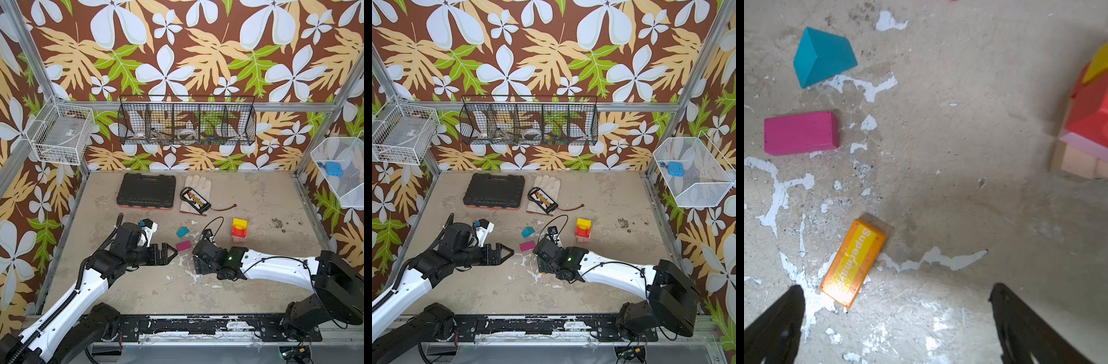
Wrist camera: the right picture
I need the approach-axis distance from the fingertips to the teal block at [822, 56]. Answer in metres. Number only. 0.137
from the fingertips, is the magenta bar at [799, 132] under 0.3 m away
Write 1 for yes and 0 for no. 1
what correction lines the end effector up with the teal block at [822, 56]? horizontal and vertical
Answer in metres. left by 0.059 / up by 0.096
